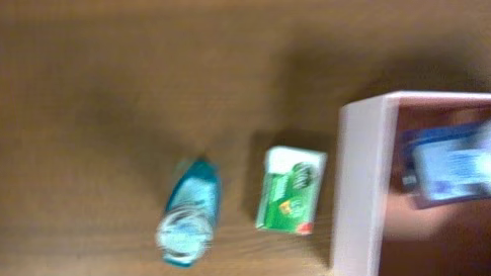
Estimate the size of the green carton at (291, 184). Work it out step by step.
Actual span ~ 8.8 cm
Endpoints: (284, 231), (297, 148)
Span in the image = sqrt((297 - 284)**2 + (231 - 148)**2) = 84 px
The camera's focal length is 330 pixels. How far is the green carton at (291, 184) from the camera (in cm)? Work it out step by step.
Distance = focal length * actual span / span in the image = 330 * 8.8 / 84 = 34.6 cm
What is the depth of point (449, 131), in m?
0.312
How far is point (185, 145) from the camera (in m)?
0.369
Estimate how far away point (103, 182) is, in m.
0.376
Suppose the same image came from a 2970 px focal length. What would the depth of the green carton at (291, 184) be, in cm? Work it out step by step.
Distance = focal length * actual span / span in the image = 2970 * 8.8 / 84 = 311.1 cm
